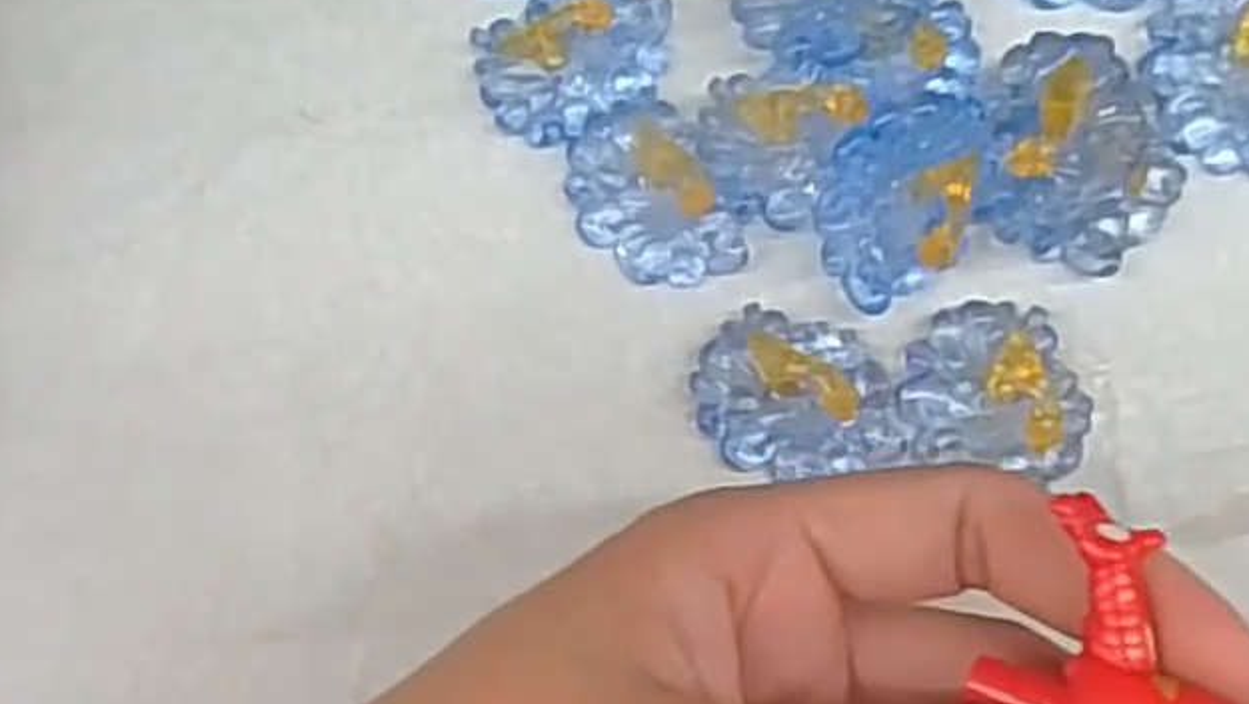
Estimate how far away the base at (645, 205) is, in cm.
23.7
